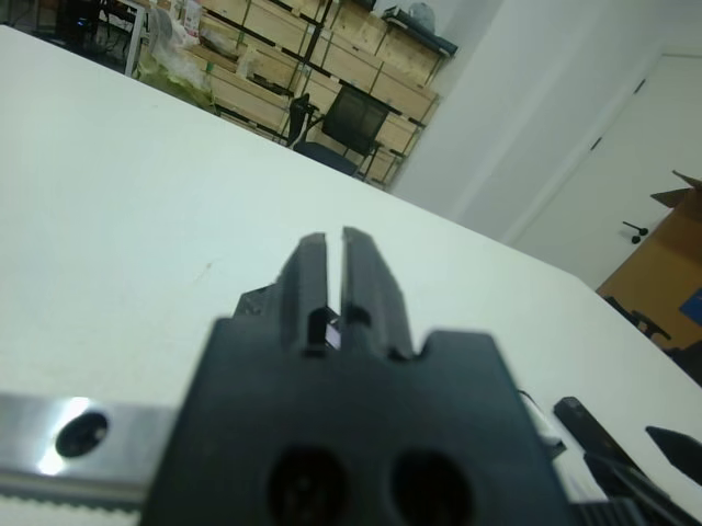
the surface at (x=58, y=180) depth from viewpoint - 0.259 metres
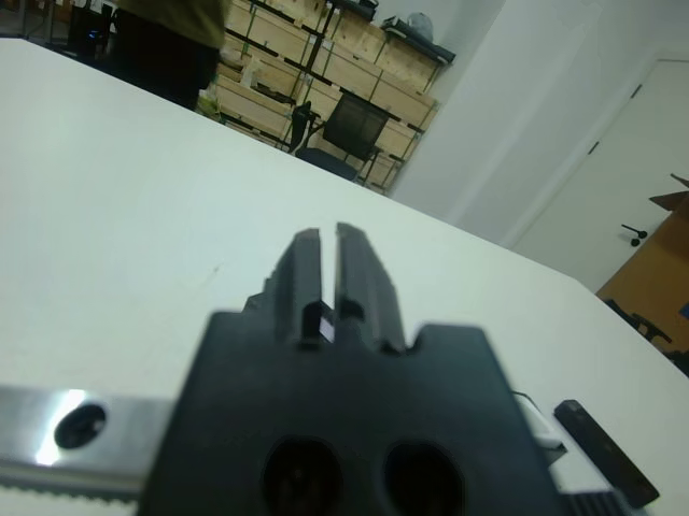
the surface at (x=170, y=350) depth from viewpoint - 0.183 metres
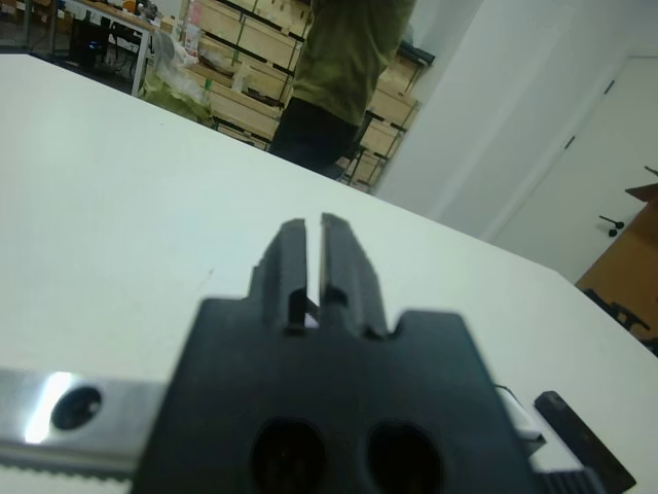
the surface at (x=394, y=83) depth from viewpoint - 3.220 metres
